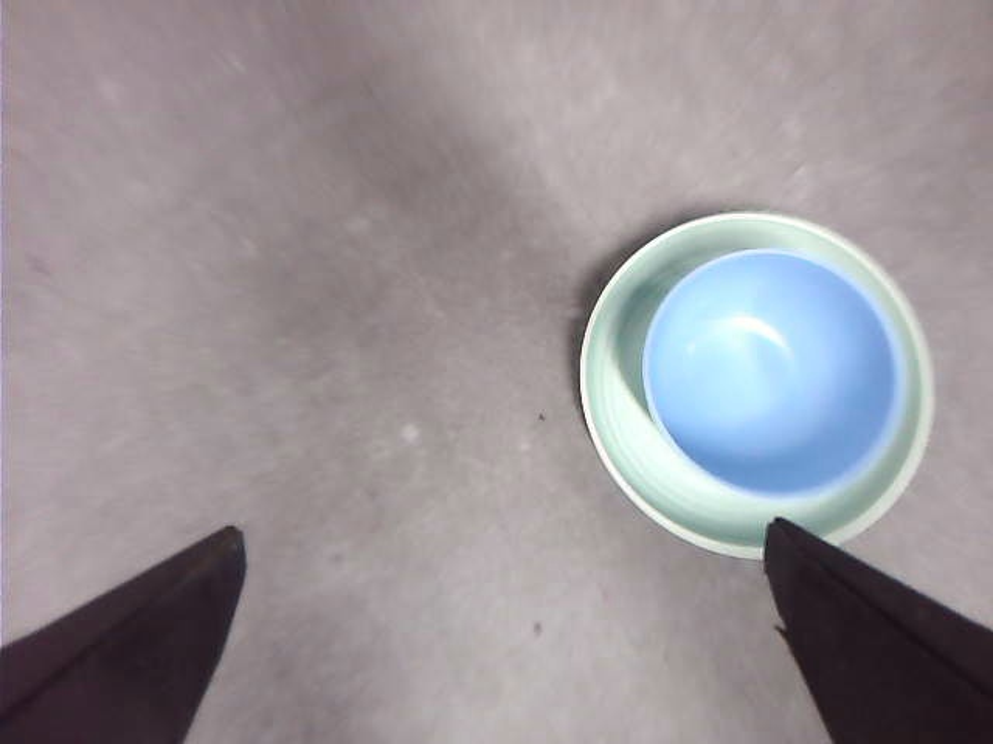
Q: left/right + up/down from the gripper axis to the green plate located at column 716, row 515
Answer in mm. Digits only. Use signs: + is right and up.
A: (115, -142)
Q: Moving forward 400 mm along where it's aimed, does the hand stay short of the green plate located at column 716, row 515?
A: no
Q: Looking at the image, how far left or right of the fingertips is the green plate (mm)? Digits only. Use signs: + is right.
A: 115
